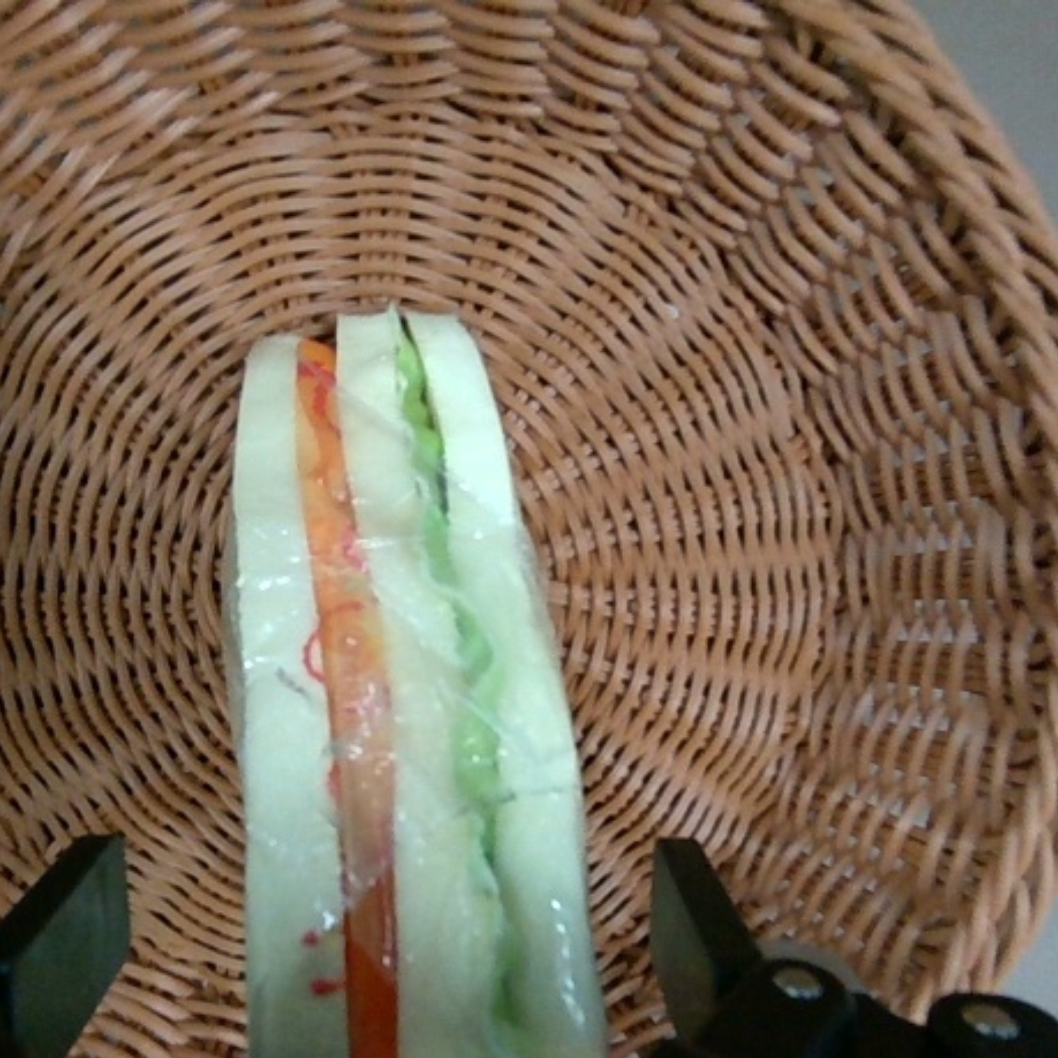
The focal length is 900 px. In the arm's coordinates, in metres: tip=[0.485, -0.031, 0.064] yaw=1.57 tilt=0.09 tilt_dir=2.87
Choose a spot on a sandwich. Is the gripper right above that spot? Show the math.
Sandwich: at (411, 787)
Where the gripper would land: (396, 851)
Error right in the image ≈ 0.004 m
Error up in the image ≈ 0.023 m
Image right, in the arm's axes = (cos(yaw), sin(yaw)) = (cos(1.57), sin(1.57)) = (0.001, 1.000)
Image up, in the arm's axes = (-sin(yaw), cos(yaw)) = (-1.000, 0.001)
Move = error right × image right + error up × image up = 0.004 × (0.001, 1.000) + 0.023 × (-1.000, 0.001) = (-0.023, 0.004) m
Goal = tip + move = (0.485, -0.031) + (-0.023, 0.004) = (0.462, -0.027) m
Length of the move = √((-0.023)² + 0.004²) = 0.023 m
Lined up (within 0.02 m)? 0.023 ≥ 0.02, so no
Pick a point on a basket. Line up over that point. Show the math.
Basket: at (828, 464)
Where the gripper would land: (396, 851)
Error right in the image ≈ 0.102 m
Error up in the image ≈ 0.071 m
Image right, in the arm's axes = (cos(yaw), sin(yaw)) = (cos(1.57), sin(1.57)) = (0.001, 1.000)
Image up, in the arm's axes = (-sin(yaw), cos(yaw)) = (-1.000, 0.001)
Move = error right × image right + error up × image up = 0.102 × (0.001, 1.000) + 0.071 × (-1.000, 0.001) = (-0.071, 0.102) m
Goal = tip + move = (0.485, -0.031) + (-0.071, 0.102) = (0.414, 0.071) m
Length of the move = √((-0.071)² + 0.102²) = 0.124 m
Already lined up (within 0.02 m)? 0.124 ≥ 0.02, so no
